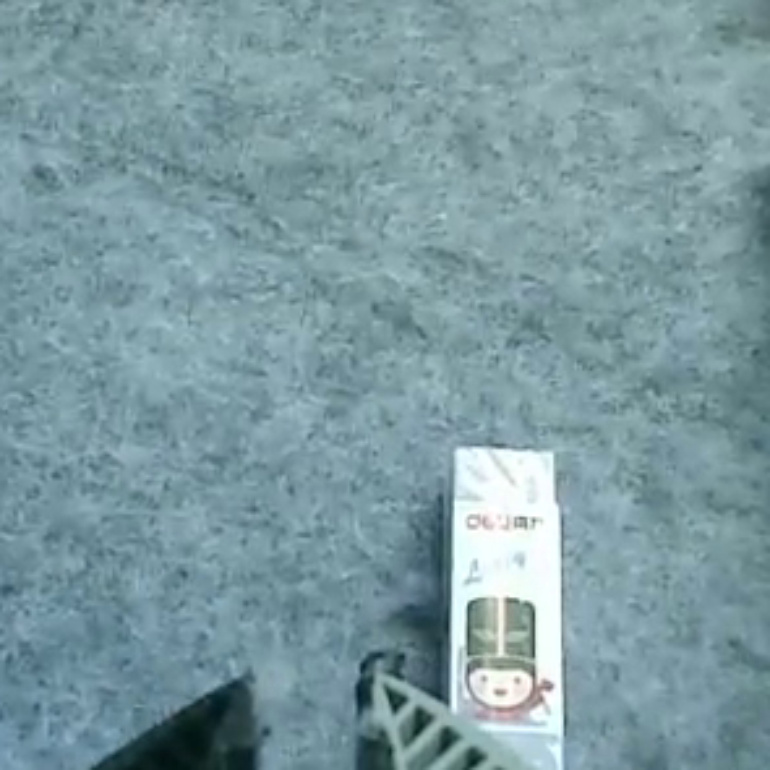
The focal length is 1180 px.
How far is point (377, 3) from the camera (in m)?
0.224
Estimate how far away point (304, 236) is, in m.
0.207
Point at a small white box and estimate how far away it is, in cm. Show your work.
Pixel: (505, 523)
Edge pixels: (450, 614), (559, 614)
Size in the image = 559 - 450 = 109 px
Physical size ~ 1.6 cm
Distance = focal length * physical size / size in the image = 1180 * 1.6 / 109 = 17.3 cm
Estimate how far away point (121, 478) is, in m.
0.192
